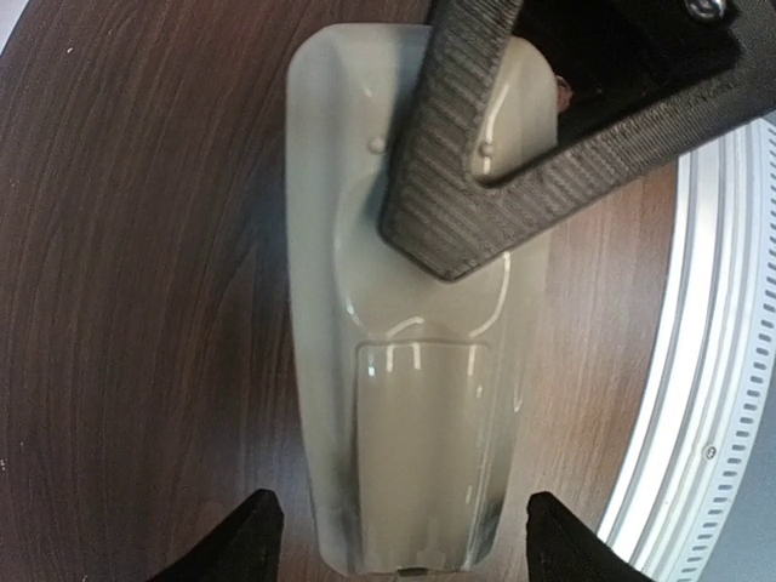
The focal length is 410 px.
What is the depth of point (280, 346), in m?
0.243
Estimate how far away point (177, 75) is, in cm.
24.8
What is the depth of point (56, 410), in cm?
25.1
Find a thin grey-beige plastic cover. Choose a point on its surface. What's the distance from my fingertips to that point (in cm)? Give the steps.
Where the fingertips would meet: at (403, 514), depth ≈ 9.3 cm
Thin grey-beige plastic cover: at (410, 358), depth ≈ 7.0 cm
Forward = object depth − fingertip depth = 7.0 − 9.3 = -2.3 cm
Right of the fingertips ≈ 0.1 cm
Down from the fingertips ≈ -4.3 cm
Distance = √(forward² + right² + down²) = √((-2.3)² + 0.1² + (-4.3)²) = 4.9 cm
